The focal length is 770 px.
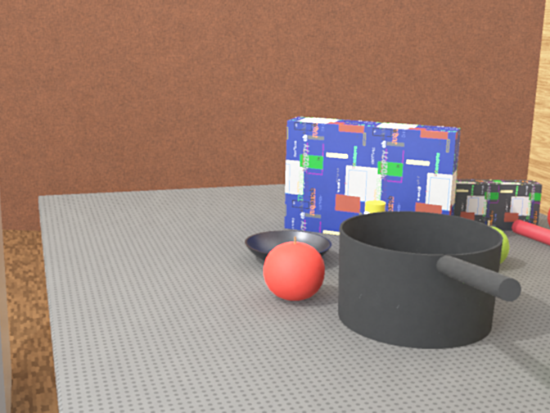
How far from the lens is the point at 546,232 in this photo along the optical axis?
4.315 ft

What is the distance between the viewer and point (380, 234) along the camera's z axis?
3.474ft

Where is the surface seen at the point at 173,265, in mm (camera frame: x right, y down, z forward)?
(-155, 89, 1172)

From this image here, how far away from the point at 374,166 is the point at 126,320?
0.535 m

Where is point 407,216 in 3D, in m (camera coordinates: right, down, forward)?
(0.181, 0.014, 1.060)

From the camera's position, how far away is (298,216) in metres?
1.371

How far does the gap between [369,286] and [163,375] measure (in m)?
0.261

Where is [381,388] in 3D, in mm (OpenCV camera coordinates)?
(111, 189, 801)

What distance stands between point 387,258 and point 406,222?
0.189 m

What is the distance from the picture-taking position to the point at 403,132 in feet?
4.170

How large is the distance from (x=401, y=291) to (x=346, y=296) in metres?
0.085

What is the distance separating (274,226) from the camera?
139.7 cm

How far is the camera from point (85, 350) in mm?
872

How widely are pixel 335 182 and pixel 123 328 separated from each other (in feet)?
1.723

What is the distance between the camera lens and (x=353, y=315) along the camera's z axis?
3.081 feet

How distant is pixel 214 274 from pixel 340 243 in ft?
0.836

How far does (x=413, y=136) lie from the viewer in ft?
4.156

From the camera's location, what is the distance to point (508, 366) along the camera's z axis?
859 mm
